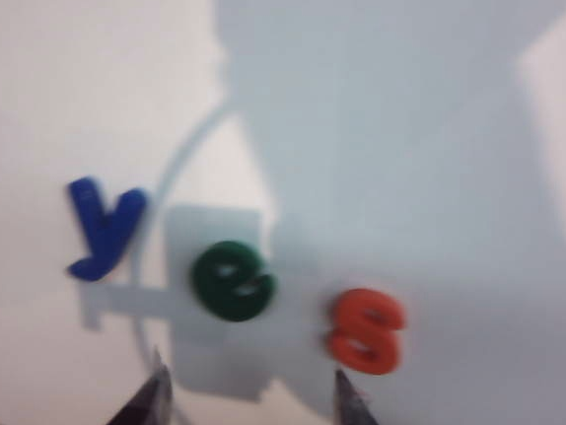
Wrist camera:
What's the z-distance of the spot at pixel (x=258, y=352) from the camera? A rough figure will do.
Around 14 cm.
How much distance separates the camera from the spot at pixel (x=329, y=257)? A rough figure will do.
It's about 13 cm away.
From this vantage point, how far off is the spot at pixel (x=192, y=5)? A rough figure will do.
Its depth is about 11 cm.
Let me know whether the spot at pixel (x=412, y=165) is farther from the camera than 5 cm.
yes
